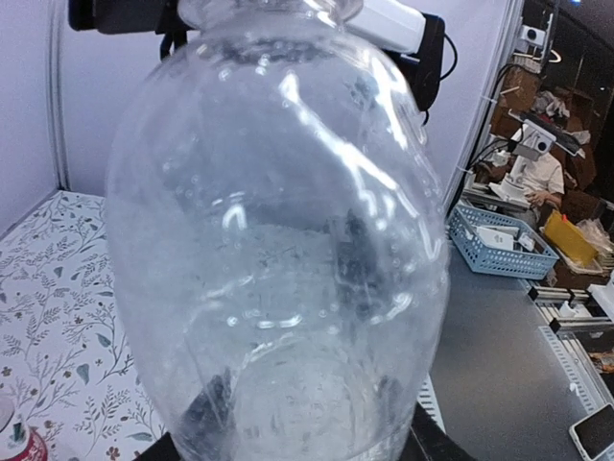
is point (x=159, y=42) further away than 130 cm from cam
No.
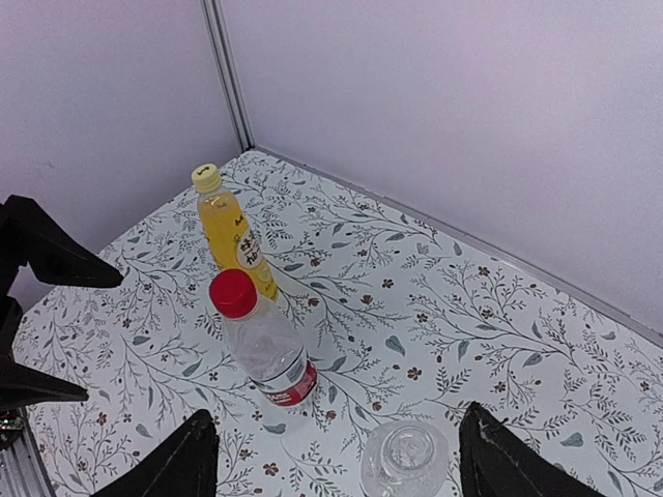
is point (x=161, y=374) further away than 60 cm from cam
No.
